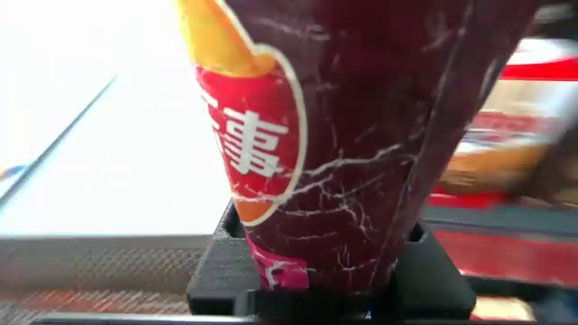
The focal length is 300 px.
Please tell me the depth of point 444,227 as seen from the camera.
264 mm.
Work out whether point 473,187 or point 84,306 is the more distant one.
Point 84,306.
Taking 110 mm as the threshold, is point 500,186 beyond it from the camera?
Yes.
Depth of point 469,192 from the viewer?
258 mm.
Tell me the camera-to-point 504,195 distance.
257 mm.
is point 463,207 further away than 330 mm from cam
No.
